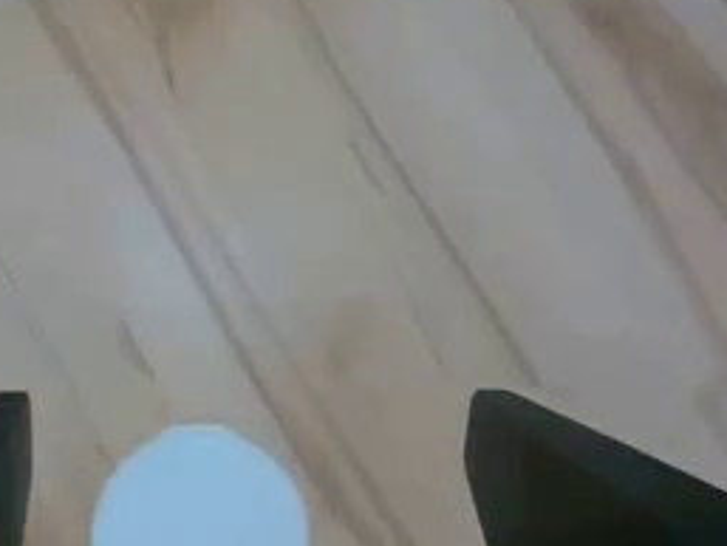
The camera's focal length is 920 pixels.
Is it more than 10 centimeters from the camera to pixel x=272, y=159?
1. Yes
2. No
1
